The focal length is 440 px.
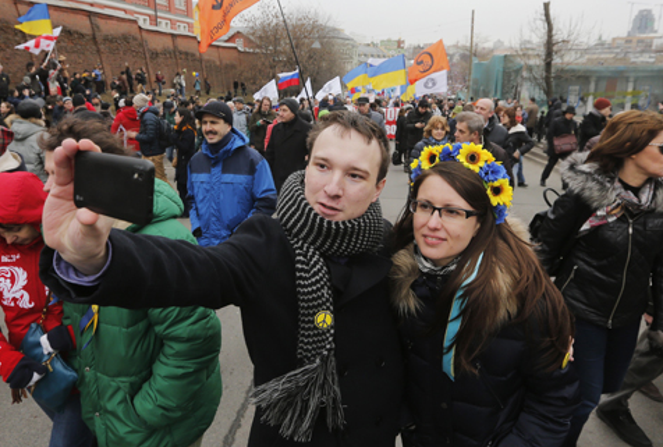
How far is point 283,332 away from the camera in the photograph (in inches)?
51.9

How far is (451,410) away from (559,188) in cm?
1001

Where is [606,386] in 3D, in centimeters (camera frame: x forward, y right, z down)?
(260, 159, 94)

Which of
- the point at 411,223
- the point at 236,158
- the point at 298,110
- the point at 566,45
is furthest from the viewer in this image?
the point at 566,45

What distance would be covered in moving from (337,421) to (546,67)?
2071 centimetres

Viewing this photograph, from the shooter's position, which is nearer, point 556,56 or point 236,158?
point 236,158

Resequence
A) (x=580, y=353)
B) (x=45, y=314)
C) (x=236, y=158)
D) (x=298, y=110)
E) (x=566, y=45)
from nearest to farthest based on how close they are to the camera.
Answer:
(x=45, y=314)
(x=580, y=353)
(x=236, y=158)
(x=298, y=110)
(x=566, y=45)

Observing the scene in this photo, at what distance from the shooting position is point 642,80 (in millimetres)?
15777

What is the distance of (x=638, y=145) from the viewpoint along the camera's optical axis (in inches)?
89.3

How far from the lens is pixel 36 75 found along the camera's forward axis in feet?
48.5

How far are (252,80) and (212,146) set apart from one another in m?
37.1

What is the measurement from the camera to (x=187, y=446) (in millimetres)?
1863

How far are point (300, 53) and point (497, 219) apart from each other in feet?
114

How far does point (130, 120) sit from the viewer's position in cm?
812

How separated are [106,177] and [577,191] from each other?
7.72 feet

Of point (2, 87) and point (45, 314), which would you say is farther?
point (2, 87)

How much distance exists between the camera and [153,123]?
24.7ft

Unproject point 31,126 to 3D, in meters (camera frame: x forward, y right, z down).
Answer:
(4.68, -3.27, -1.07)

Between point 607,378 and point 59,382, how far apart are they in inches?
113

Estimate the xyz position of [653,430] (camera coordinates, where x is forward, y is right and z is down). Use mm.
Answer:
(3119, 2226, 1425)

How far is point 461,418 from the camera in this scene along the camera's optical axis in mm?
1585

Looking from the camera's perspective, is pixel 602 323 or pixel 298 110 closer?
pixel 602 323

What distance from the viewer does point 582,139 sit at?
875cm
